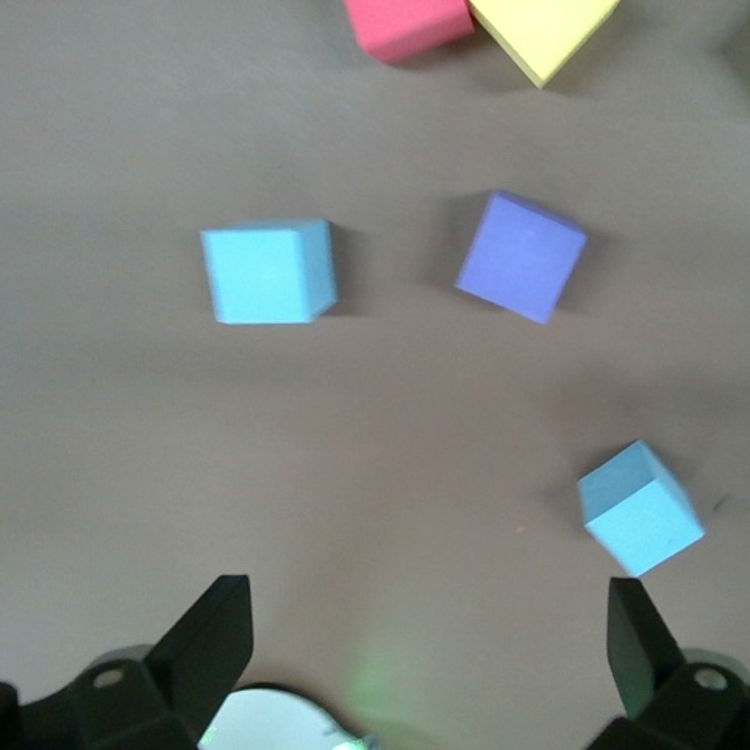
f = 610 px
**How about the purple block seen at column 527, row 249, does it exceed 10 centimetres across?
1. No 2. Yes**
1

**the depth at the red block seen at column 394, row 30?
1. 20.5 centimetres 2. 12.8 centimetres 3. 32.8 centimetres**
3

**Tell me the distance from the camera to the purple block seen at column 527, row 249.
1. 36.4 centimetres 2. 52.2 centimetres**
1

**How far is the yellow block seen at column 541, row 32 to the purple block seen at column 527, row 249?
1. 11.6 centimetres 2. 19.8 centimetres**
1

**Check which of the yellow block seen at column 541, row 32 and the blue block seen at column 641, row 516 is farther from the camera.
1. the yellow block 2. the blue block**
2

